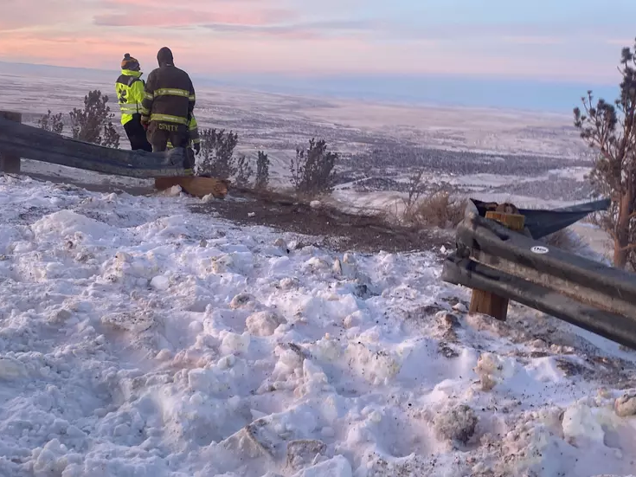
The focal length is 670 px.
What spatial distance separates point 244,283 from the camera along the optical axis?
4.53 meters

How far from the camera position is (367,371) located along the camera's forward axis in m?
3.38

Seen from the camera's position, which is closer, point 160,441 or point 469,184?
point 160,441

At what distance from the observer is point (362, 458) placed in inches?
106

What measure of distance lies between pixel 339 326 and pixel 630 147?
44.8 ft

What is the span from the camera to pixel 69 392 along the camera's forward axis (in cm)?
308

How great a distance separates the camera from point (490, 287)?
416 centimetres

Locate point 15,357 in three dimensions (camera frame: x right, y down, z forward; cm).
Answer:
(-144, 57, 318)

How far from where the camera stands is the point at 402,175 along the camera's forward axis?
3277 centimetres

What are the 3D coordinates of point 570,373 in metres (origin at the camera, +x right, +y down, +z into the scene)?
(1.29, 0.69, 3.39)

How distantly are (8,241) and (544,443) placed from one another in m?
4.06

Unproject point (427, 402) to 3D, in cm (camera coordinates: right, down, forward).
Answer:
(51, 77, 312)

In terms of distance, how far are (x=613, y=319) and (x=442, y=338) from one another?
0.93 meters

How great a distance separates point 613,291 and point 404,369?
1204 mm

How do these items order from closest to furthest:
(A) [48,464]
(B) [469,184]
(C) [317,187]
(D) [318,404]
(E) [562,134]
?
(A) [48,464]
(D) [318,404]
(C) [317,187]
(B) [469,184]
(E) [562,134]

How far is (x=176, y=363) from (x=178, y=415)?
57cm

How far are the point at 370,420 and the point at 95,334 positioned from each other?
1.65 meters

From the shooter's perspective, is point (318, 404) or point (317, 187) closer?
point (318, 404)

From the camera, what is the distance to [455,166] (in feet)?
130

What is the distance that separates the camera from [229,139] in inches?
843

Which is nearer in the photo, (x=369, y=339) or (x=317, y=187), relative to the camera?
(x=369, y=339)

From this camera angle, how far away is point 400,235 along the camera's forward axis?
22.7 feet

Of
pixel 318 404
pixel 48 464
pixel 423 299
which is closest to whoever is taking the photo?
pixel 48 464
